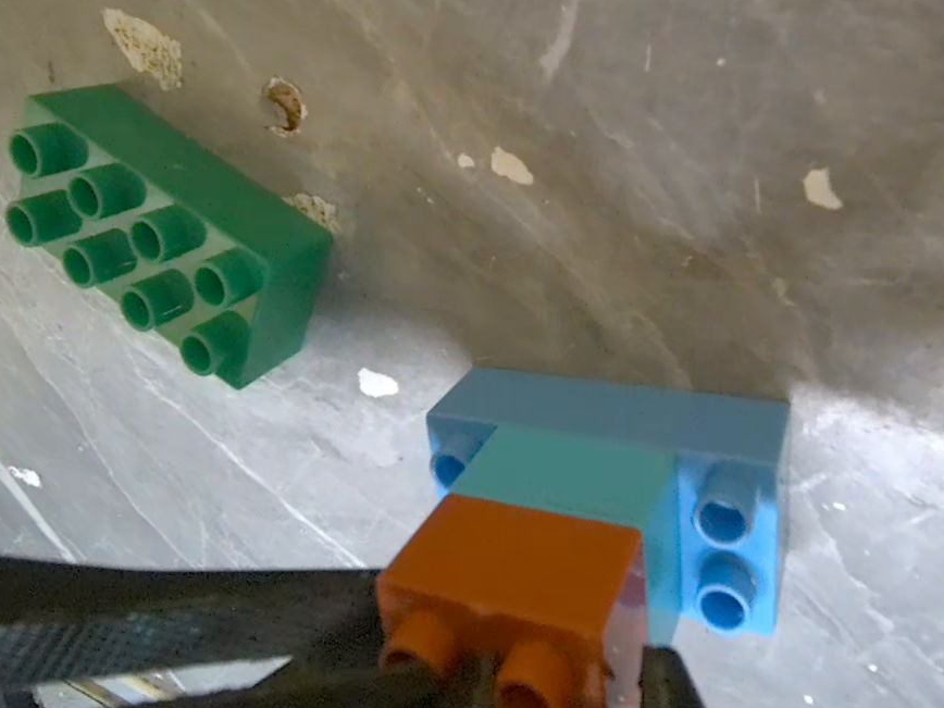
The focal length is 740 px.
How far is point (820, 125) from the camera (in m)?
0.10
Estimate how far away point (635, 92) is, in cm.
10.9
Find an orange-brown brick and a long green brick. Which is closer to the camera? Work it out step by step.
Orange-brown brick: pixel (507, 582), depth ≈ 8.9 cm
Long green brick: pixel (159, 228), depth ≈ 13.0 cm
Comparison: 8.9 < 13.0
Answer: orange-brown brick
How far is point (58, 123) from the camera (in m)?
0.14
